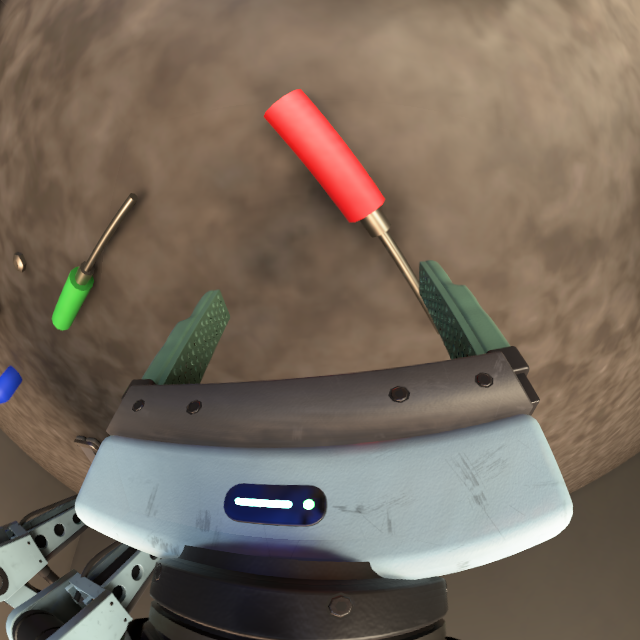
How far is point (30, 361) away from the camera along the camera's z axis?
30.0 centimetres

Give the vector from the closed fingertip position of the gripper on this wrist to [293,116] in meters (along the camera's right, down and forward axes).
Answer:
(-0.013, -0.093, -0.029)

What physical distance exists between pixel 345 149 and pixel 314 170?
22mm

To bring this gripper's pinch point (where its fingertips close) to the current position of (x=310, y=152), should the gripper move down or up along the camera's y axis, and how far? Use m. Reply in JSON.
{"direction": "up", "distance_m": 0.076}

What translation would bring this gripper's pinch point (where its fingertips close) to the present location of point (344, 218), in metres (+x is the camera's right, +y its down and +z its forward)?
(0.018, -0.053, 0.032)

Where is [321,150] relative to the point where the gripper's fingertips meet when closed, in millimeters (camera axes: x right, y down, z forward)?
(2, -76, -17)

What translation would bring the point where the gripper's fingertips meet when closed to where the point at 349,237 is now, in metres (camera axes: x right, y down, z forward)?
(0.022, -0.042, 0.040)

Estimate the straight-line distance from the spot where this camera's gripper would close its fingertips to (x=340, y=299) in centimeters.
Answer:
7.2

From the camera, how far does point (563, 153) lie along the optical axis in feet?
0.440

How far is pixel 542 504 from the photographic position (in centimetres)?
3.0

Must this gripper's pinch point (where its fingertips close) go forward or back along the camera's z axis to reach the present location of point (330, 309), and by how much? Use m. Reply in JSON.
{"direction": "forward", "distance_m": 0.075}

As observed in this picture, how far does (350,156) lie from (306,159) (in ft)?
0.082

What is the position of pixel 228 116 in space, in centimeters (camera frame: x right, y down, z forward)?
(-5.9, -13.2, 14.2)

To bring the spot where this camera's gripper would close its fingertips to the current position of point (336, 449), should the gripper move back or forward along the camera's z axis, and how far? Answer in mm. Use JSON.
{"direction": "back", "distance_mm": 102}

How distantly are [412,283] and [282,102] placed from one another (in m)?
0.145

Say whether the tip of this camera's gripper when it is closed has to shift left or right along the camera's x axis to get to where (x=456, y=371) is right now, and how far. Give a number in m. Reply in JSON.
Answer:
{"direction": "right", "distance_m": 0.033}

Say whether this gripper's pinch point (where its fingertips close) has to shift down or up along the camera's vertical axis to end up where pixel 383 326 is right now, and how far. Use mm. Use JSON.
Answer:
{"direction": "down", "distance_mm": 22}

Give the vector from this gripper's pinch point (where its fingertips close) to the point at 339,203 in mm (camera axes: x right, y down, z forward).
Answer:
(12, -53, 6)

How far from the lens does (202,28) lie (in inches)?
3.93

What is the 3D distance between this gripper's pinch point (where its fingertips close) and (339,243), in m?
0.059
